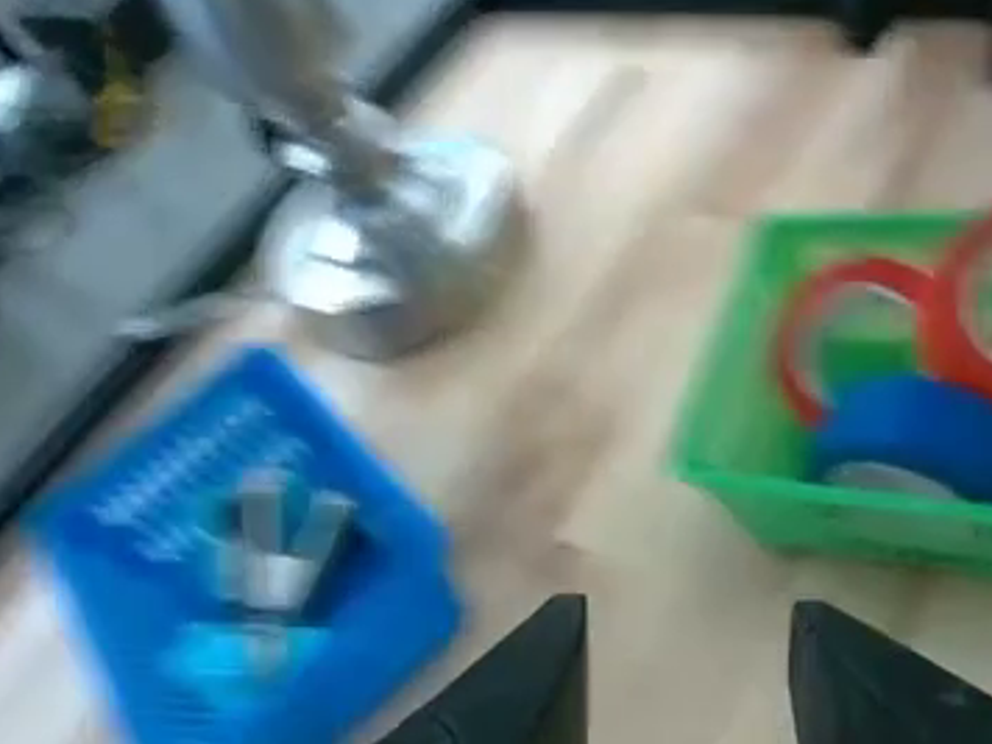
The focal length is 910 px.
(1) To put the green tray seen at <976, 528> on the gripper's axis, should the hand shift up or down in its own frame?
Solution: Down
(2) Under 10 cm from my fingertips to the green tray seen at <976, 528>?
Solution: No
